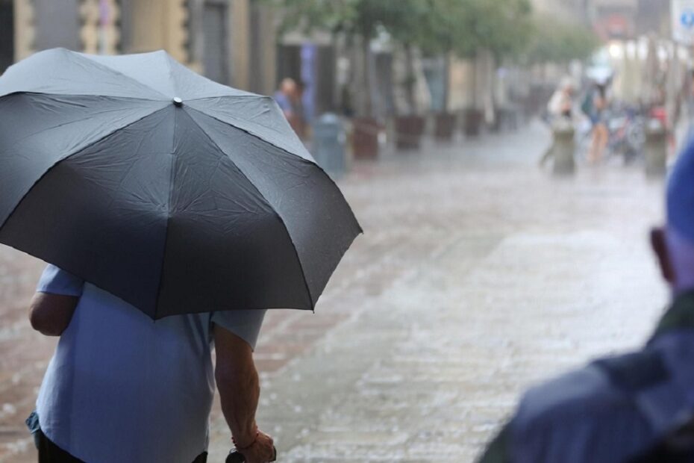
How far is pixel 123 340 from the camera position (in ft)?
9.96

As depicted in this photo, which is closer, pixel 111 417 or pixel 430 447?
pixel 111 417

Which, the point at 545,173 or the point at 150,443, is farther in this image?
the point at 545,173

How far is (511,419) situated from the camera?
145 centimetres

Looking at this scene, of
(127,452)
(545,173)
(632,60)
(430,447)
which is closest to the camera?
(127,452)

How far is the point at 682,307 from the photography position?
4.64 feet

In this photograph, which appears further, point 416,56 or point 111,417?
point 416,56

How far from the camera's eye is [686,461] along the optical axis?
4.36 ft

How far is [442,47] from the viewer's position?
41.1 meters

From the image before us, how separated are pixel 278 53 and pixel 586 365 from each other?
40024mm

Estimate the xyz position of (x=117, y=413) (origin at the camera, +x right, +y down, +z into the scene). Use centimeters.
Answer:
(-46, 37, 303)

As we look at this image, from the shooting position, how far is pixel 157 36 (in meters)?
28.9

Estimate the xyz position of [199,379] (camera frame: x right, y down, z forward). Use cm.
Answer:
(-31, 31, 312)

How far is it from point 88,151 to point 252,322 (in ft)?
1.63

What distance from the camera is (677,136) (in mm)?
36406

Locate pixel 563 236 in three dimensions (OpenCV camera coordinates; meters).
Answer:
(2.09, 0.05, 14.46)

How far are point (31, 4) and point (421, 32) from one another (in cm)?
1350

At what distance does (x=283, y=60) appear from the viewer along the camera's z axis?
136 feet

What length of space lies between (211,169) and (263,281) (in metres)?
0.26

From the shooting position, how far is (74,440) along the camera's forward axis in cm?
304

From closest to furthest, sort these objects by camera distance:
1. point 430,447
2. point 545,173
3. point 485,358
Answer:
1. point 430,447
2. point 485,358
3. point 545,173

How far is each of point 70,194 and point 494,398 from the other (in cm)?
424

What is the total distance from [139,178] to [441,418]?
3775mm
